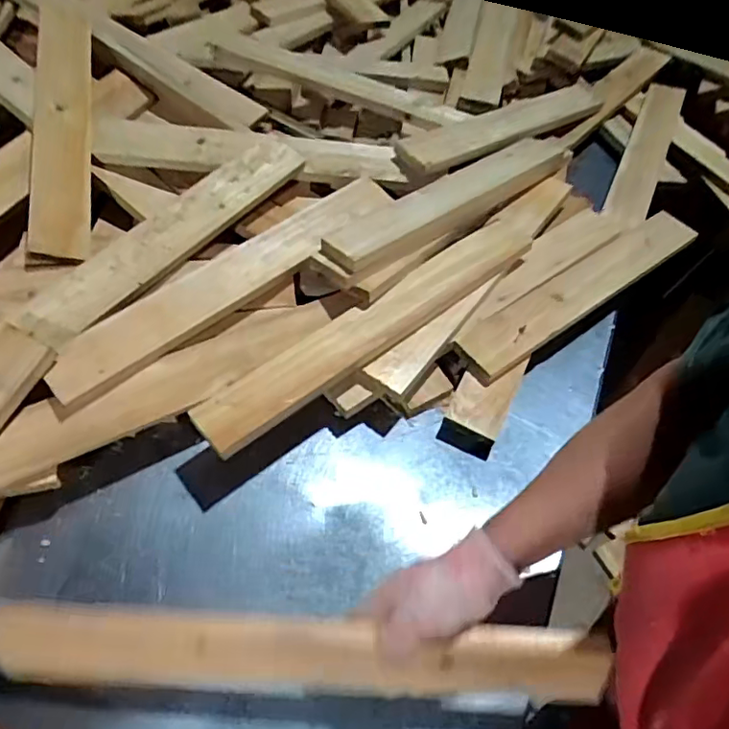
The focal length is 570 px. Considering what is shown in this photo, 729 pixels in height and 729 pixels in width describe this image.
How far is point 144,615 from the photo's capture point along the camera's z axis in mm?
489

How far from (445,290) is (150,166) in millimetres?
469

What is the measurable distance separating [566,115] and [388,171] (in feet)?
1.33

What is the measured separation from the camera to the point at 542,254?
0.82 meters

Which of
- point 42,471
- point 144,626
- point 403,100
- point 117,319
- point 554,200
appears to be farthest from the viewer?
point 403,100

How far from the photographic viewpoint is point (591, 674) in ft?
1.53

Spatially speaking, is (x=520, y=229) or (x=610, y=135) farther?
(x=610, y=135)

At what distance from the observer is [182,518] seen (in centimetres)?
64.8

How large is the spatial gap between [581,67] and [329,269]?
87.4cm

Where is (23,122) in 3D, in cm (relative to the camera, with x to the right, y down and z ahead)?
(-48.6, -34.5, 80.8)

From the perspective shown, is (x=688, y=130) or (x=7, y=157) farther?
(x=688, y=130)

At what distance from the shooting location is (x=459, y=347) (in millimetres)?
734

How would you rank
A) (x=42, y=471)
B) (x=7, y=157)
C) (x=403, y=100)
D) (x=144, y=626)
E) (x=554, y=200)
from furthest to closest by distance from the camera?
(x=403, y=100)
(x=554, y=200)
(x=7, y=157)
(x=42, y=471)
(x=144, y=626)

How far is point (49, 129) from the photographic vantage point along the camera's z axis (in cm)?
79.3

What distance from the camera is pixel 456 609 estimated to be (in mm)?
452

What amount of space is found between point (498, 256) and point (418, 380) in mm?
228

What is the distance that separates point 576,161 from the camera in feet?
3.51

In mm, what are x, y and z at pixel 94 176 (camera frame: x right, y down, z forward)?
(-388, -271, 815)

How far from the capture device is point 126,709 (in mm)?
538

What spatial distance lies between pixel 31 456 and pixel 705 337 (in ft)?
2.10

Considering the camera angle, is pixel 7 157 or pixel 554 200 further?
pixel 554 200

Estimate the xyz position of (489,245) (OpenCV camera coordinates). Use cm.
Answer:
(18.0, -17.1, 81.4)

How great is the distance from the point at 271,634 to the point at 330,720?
12.0 cm
